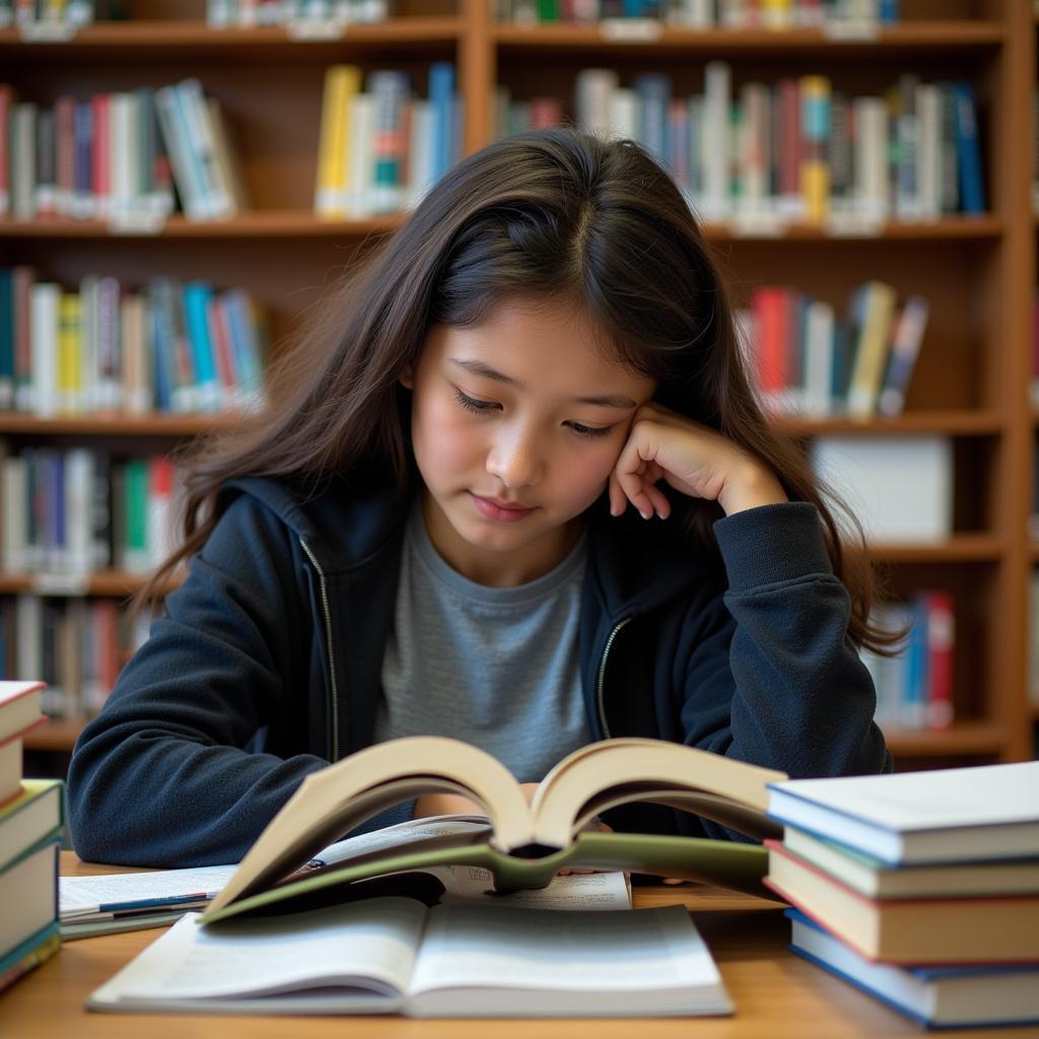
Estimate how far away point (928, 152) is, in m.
2.750
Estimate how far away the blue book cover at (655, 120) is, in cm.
274.4
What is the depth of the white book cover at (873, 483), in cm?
278.5
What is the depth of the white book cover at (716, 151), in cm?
273.8
